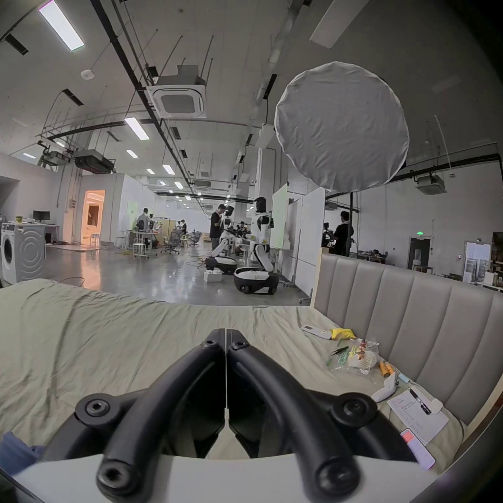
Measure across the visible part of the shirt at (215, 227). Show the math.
True size ~ 67.1 cm
Edge pixels: (215, 211), (215, 237)
Apparent size = 237 - 211 = 26 px
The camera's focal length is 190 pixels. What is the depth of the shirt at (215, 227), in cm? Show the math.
Depth = focal length * true size / apparent size = 190 * 67.1 / 26 = 490.3 cm
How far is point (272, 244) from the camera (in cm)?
400.7
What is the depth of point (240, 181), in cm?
729.9
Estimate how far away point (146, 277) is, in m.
3.317
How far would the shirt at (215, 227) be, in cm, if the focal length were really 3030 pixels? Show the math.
Depth = focal length * true size / apparent size = 3030 * 67.1 / 26 = 7819.7 cm
